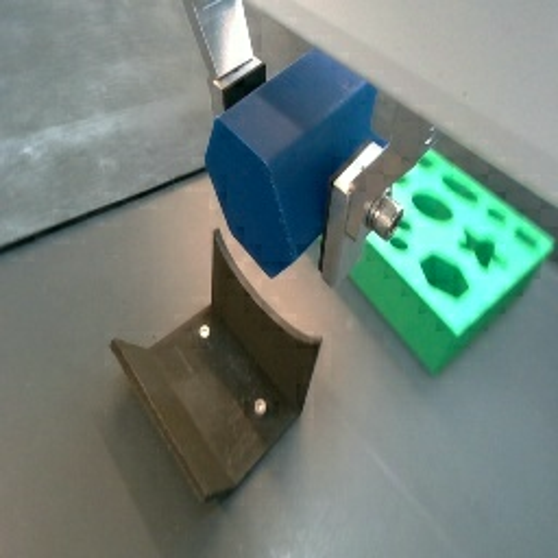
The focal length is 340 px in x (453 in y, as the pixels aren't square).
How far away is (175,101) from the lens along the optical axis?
0.465 metres

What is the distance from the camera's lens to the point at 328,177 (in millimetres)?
124

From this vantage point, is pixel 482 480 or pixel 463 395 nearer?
pixel 482 480

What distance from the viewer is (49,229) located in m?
0.367

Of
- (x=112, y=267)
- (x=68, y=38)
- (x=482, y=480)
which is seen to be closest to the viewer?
(x=482, y=480)

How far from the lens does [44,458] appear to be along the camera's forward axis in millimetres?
242

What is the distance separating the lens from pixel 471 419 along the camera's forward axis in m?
0.315

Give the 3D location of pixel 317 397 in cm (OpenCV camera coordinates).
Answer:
(4.0, 8.0, 30.5)

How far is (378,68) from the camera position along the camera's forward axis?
0.245ft

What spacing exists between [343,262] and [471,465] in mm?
248

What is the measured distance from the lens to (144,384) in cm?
24.8

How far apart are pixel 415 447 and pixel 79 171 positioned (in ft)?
1.346

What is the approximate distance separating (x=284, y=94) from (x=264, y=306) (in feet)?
0.563

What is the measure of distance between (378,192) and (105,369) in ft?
0.866

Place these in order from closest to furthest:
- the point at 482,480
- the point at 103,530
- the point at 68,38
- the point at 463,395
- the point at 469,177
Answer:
the point at 103,530 → the point at 482,480 → the point at 463,395 → the point at 68,38 → the point at 469,177

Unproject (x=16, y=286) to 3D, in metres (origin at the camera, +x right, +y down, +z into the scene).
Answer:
(-0.247, 0.006, 0.324)

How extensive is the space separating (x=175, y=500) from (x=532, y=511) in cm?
28.3

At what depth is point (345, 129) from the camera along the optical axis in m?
0.122

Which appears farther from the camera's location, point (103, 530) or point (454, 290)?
point (454, 290)

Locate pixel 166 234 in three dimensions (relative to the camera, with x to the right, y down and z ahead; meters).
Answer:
(-0.124, -0.039, 0.398)

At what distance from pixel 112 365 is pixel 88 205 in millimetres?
169

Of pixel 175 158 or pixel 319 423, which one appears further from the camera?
pixel 175 158

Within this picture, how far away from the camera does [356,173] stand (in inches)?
4.35
